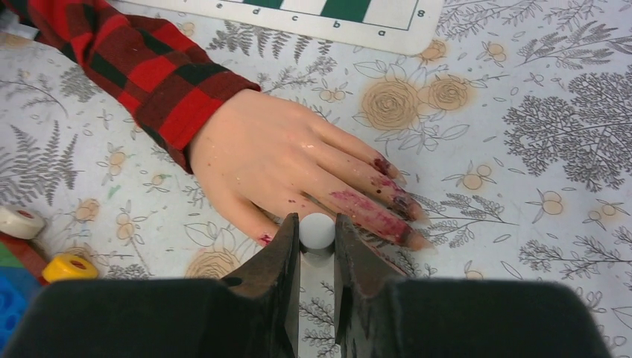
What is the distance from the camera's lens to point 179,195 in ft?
0.764

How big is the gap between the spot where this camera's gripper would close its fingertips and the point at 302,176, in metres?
0.044

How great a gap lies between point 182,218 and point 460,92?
217 mm

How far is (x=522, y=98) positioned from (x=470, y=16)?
8.1 cm

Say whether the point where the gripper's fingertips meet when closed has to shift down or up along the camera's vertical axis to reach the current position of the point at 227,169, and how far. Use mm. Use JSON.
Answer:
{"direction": "up", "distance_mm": 26}

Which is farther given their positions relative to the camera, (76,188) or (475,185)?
(76,188)

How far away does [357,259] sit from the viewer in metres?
0.092

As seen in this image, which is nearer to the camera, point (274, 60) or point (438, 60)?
point (438, 60)

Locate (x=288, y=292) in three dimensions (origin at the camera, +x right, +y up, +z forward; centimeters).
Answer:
(-0.8, -2.7, 7.8)

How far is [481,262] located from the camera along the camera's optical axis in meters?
0.190

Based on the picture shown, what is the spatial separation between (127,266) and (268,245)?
16.7cm

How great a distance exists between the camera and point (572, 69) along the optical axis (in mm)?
222

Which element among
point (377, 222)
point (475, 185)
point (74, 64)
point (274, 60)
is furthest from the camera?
point (74, 64)

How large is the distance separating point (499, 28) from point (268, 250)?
9.81 inches

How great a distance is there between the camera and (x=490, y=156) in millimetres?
211

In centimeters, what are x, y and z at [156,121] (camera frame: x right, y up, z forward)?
(-10.0, 3.7, 19.6)

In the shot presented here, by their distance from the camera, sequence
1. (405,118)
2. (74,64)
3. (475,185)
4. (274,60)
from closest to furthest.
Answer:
1. (475,185)
2. (405,118)
3. (274,60)
4. (74,64)

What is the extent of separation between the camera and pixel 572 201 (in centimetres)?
19.4

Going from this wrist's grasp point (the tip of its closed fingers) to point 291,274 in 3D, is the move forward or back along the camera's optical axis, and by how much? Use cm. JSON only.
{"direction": "back", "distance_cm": 6.1}

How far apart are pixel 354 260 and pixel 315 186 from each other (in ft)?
0.315

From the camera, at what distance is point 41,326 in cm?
3.2

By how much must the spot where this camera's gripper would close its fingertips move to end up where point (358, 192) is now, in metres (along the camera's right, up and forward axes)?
(0.023, 0.012, 0.037)

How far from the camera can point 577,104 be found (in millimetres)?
214

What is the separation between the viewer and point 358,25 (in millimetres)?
260

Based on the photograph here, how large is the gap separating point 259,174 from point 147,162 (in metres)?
0.114

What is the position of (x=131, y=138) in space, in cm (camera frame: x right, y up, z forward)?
(-15.0, 3.5, 25.6)

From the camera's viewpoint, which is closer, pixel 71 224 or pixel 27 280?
pixel 27 280
